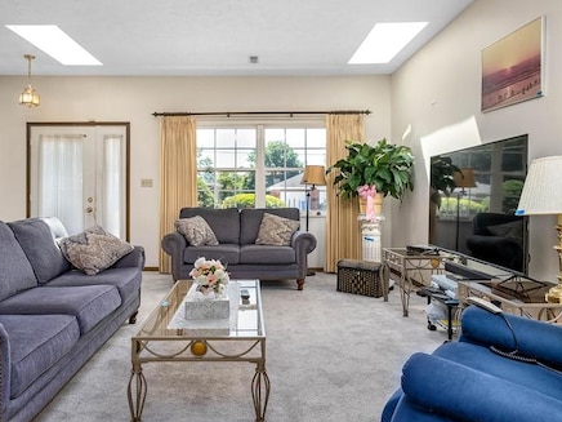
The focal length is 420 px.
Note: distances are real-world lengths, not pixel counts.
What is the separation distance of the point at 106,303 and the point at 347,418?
1681 mm

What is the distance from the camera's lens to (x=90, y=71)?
5671 millimetres

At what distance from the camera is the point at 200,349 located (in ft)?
6.97

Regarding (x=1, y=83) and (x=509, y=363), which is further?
(x=1, y=83)

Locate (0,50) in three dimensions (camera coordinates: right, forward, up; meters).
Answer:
(-3.40, 4.72, 1.94)

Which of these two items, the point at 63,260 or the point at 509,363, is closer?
the point at 509,363

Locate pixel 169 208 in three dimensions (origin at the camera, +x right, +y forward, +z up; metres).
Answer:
(-1.63, 5.98, 0.04)

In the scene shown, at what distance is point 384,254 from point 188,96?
3.54 meters

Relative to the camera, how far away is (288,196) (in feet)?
20.5

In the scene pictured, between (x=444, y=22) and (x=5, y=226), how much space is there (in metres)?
4.45

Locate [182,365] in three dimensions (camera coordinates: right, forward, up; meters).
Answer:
(-0.66, 2.76, -1.01)

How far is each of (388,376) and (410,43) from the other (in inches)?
147

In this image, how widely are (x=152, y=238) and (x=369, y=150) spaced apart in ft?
10.9

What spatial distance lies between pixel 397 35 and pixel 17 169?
553 cm

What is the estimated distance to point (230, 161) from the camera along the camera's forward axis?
6.17 metres

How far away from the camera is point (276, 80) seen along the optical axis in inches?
240

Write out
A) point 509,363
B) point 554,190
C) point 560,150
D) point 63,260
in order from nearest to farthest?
point 509,363
point 554,190
point 560,150
point 63,260

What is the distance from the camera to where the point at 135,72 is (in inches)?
227

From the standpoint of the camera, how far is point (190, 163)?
597cm

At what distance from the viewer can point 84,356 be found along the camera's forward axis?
2565 millimetres

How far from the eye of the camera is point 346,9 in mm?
3881

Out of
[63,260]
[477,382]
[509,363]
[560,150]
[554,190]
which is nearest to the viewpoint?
[477,382]

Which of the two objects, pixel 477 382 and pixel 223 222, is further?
pixel 223 222
